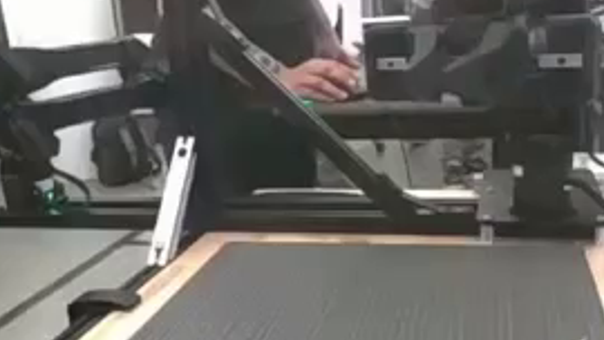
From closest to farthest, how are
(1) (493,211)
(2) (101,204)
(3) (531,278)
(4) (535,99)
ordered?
(4) (535,99) → (3) (531,278) → (1) (493,211) → (2) (101,204)

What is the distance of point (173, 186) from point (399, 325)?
0.311 metres

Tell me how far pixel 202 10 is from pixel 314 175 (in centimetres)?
22.7

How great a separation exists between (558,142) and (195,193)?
0.374 metres

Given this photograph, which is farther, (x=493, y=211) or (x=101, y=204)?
(x=101, y=204)

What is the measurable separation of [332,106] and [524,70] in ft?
0.816

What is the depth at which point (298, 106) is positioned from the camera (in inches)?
29.28

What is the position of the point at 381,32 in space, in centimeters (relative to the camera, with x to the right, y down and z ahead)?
(6.5, -11.2, 62.2)

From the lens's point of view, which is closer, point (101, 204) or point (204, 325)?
point (204, 325)

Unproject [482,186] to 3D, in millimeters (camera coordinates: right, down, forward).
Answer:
(186, 19, 760)

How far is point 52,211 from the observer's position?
0.876 m

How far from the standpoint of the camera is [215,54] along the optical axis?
750 millimetres

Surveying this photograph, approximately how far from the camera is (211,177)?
2.616 feet

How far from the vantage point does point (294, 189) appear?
0.846m

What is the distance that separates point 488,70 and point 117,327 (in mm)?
353

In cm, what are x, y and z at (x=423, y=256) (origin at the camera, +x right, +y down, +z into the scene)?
(11.7, 8.4, 69.9)

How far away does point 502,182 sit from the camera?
2.529 feet

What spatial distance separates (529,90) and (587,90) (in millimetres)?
41

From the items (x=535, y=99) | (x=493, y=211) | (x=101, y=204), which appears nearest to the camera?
(x=535, y=99)

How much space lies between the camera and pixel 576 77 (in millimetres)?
552

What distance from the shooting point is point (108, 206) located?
88.3 cm

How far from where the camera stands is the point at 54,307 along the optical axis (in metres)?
2.714
